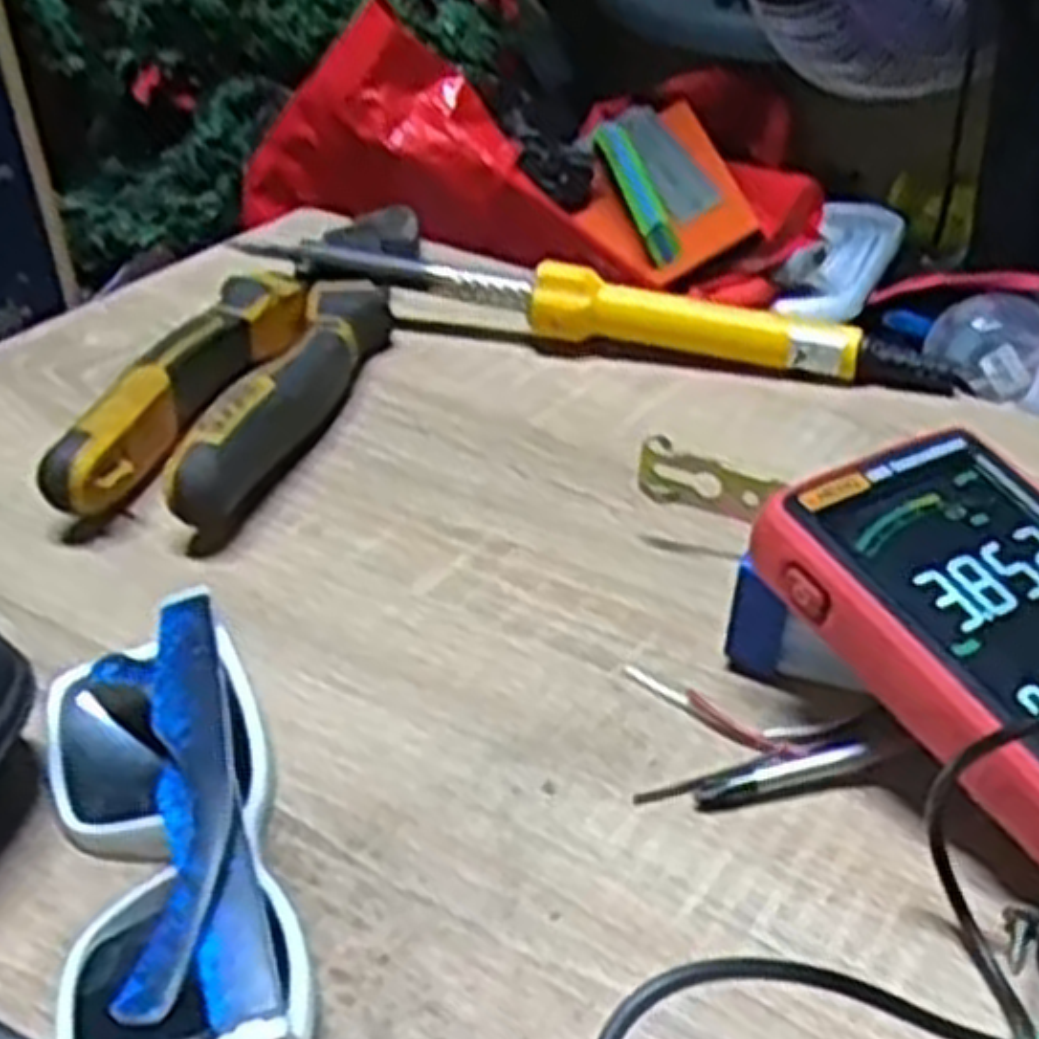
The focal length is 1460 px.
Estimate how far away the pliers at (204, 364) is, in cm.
51.2
